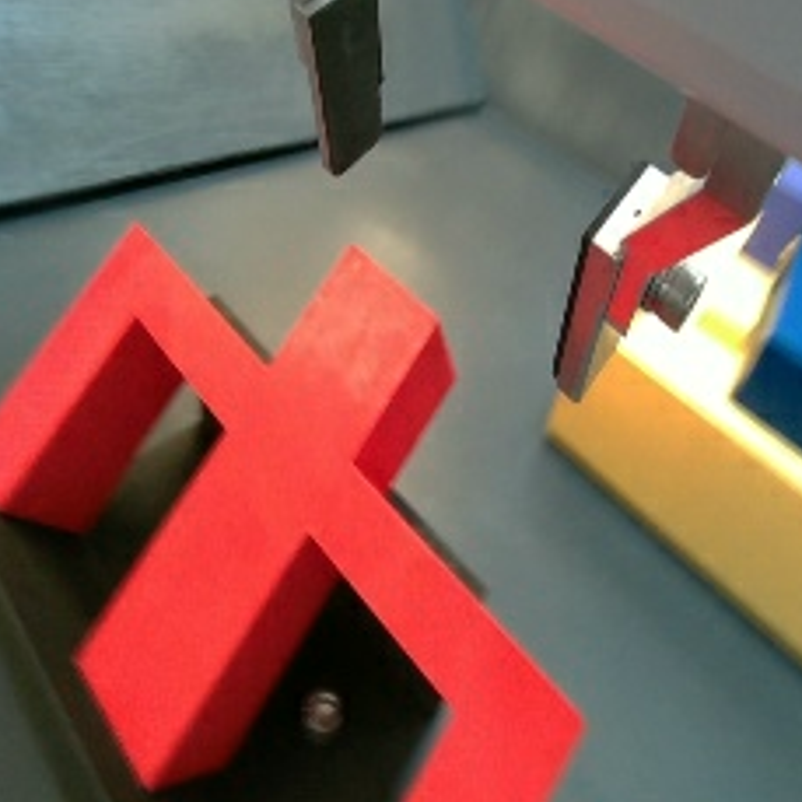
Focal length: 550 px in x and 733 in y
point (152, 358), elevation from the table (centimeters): 5.0
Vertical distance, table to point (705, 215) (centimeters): 13.7
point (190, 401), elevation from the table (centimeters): 0.0
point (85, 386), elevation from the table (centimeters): 5.1
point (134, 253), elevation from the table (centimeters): 7.0
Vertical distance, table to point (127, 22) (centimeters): 5.4
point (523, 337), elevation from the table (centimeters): 0.0
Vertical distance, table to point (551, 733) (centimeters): 7.1
